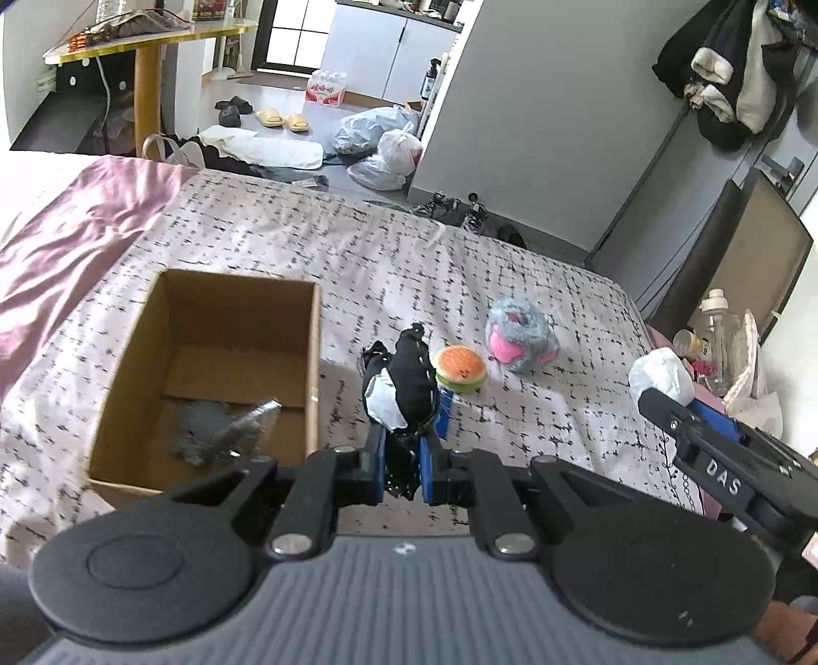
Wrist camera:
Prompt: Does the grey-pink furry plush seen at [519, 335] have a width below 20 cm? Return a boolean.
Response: true

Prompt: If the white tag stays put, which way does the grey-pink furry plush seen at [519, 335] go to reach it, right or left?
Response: left

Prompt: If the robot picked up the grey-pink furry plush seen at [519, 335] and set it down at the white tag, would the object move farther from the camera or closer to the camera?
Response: closer

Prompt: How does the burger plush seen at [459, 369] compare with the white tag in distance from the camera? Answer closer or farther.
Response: farther

